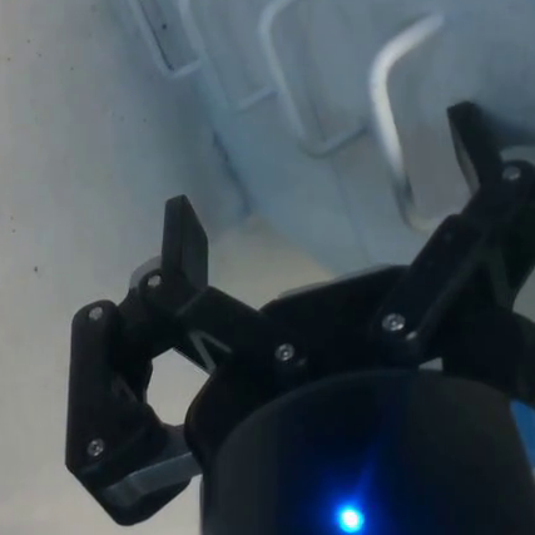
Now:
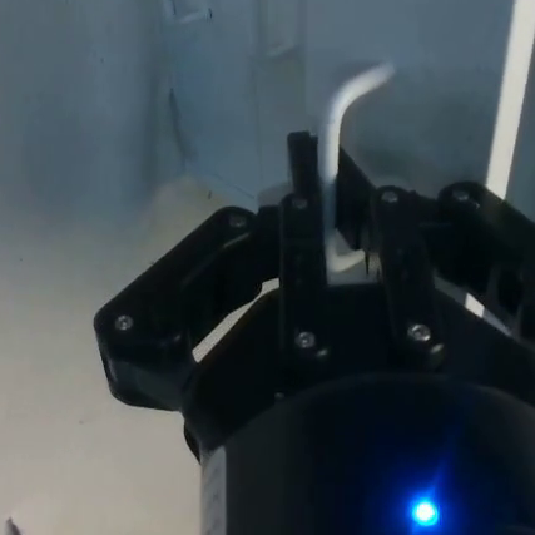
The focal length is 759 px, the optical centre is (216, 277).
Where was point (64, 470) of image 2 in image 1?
[177, 516]
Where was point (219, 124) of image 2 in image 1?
[255, 167]
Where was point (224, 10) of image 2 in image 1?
[220, 55]
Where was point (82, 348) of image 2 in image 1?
[169, 399]
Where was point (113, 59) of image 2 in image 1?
[140, 116]
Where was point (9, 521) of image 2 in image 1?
out of view
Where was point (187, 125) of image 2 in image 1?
[237, 167]
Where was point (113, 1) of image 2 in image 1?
[127, 60]
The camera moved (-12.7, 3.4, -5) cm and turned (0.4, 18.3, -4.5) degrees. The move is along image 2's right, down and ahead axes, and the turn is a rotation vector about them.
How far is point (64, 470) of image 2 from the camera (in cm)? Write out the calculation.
Match in image 1: (177, 516)
Lens distortion: small
Without the rotation = (177, 516) rotated by (-0.4, -18.3, 4.5) degrees = (-100, 526)
Disparity in x = -100 - 64 = -164 px
Pixels from centre = -100 - 216 = -316 px
Depth = (focal length * move right - pixels from centre * move ahead) / disparity = (759 * (-12.7) - (-316) * (-5)) / (-164) = (-9639.3 - 1580) / (-164) = -11219.3 / (-164) = 68.4 cm
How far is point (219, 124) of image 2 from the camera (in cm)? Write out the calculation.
Match in image 1: (255, 167)
Lens distortion: small
Without the rotation = (255, 167) rotated by (-0.4, -18.3, 4.5) degrees = (17, 163)
Disparity in x = 17 - 219 = -202 px
Pixels from centre = 17 - 216 = -199 px
Depth = (focal length * move right - pixels from centre * move ahead) / disparity = (759 * (-12.7) - (-199) * (-5)) / (-202) = (-9639.3 - 995) / (-202) = -10634.3 / (-202) = 52.6 cm
